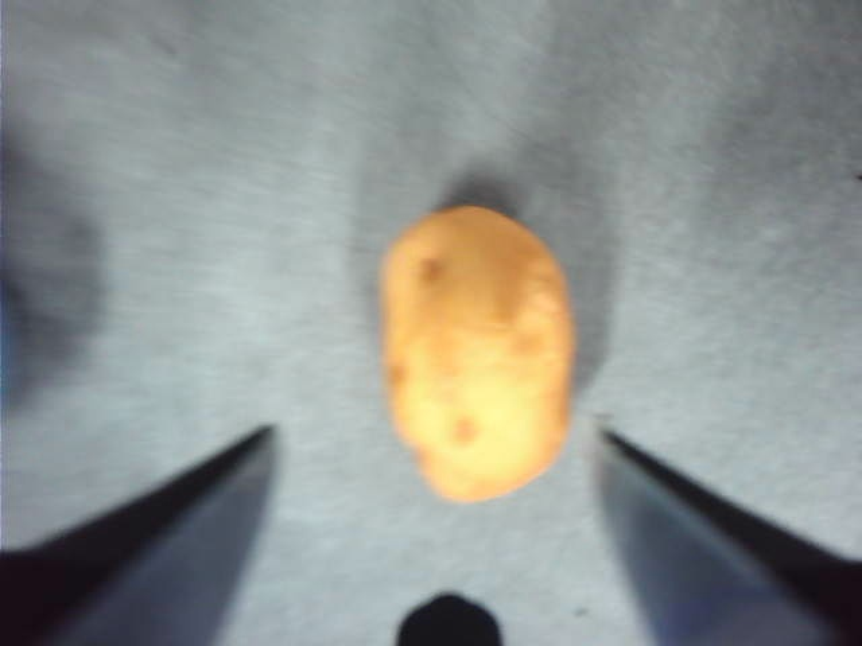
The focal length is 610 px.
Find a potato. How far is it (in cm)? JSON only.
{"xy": [477, 351], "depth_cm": 16.9}
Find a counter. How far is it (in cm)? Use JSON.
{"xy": [202, 202], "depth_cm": 23.9}
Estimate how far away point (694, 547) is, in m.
0.094
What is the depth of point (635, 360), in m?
0.226
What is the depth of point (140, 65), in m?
0.233
